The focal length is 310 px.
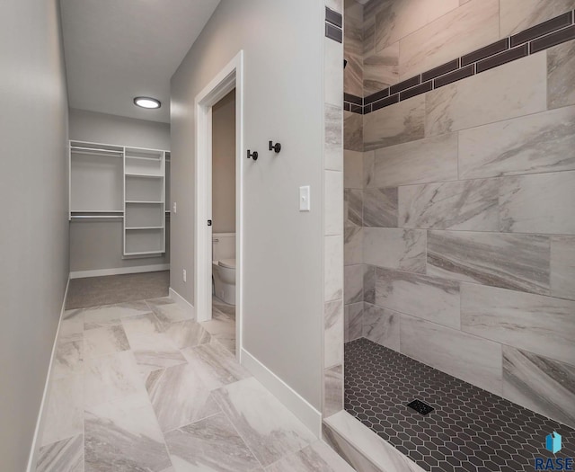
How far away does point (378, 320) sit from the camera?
7.69ft

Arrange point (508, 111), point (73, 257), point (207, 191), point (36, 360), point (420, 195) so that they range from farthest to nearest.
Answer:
point (73, 257), point (207, 191), point (420, 195), point (508, 111), point (36, 360)

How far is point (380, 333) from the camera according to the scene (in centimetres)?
233

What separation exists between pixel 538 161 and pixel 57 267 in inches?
127

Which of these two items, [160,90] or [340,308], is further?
[160,90]

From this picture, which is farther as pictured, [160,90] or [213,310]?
[160,90]

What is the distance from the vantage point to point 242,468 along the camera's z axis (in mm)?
1230

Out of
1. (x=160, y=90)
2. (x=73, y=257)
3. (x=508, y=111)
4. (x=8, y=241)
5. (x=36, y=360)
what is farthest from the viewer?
(x=73, y=257)

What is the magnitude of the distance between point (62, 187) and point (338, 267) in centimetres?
293

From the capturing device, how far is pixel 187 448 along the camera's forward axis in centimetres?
133

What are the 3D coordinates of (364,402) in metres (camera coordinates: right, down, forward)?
(0.39, 0.84, 1.58)

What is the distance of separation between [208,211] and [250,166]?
101 centimetres

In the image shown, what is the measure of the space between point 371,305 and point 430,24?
1947 mm

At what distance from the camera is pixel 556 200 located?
147 cm

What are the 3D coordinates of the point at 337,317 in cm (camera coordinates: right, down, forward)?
(23, 38, 145)

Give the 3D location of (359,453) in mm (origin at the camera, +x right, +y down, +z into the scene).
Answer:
(280, 840, 1212)

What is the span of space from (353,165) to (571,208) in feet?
4.38

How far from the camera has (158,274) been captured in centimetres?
523

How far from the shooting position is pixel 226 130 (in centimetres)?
404

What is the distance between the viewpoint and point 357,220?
2.45m

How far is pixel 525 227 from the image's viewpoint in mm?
1570

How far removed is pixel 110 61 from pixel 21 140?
2.85 metres

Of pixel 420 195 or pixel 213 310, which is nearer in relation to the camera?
pixel 420 195
